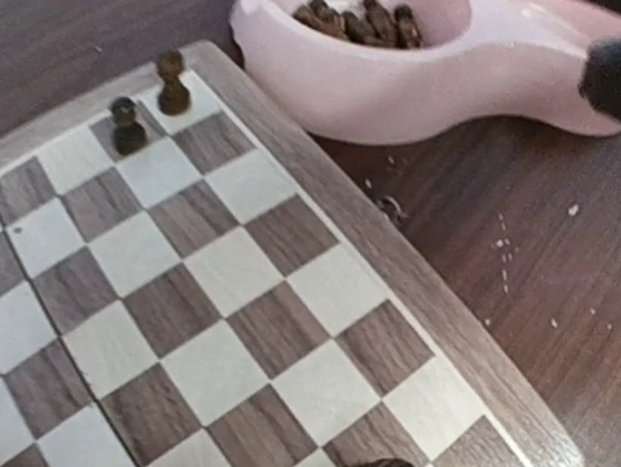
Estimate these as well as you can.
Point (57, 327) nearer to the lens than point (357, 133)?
yes
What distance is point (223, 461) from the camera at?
around 6.6 inches
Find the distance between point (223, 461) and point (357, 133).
around 7.1 inches
